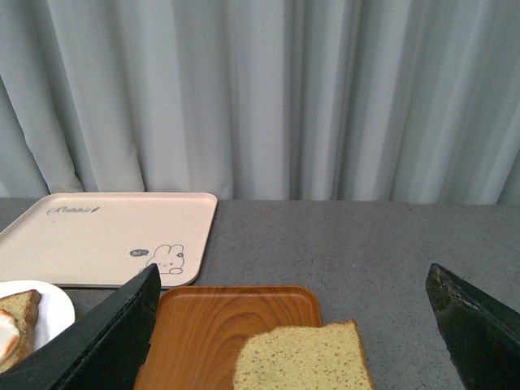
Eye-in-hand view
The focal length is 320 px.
- Would a 0.36 m advance of the TCP along its approach vector fall short of the orange tray @ (205, 324)? Return a boolean.
- False
- To point the jaws dead-on at the orange tray @ (205, 324), how much should they move horizontally and vertically in the tool frame? Tell me briefly.
- Shift it 0.080 m left and 0.280 m down.
- Could you tell me how far to the left or right the plate @ (57, 316) is from the fingers? Tell me briefly.
- It's 0.260 m left.
- Question for the scene: gripper goes 0.09 m ahead in its facing direction — is the plate @ (57, 316) still beyond it? Return a boolean.
- True
- wrist cam says up or down from the gripper axis for the plate @ (57, 316)? Tell me briefly.
- Needs to go down.
